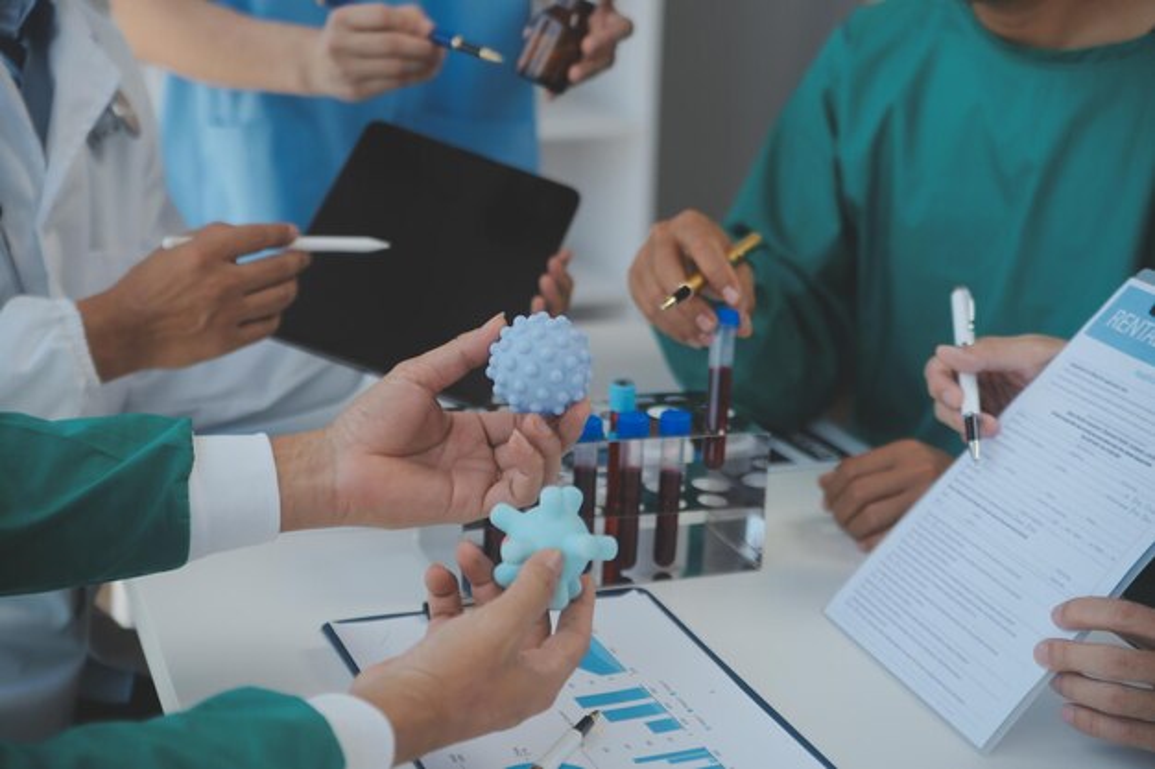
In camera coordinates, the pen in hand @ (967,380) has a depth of 1339 millimetres.
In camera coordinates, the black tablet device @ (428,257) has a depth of 1582 millimetres.
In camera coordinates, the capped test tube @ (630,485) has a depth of 1359 millimetres.
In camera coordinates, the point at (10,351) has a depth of 1382 millimetres.
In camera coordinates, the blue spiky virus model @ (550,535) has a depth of 1127 millimetres.
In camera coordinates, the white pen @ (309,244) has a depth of 1527 millimetres.
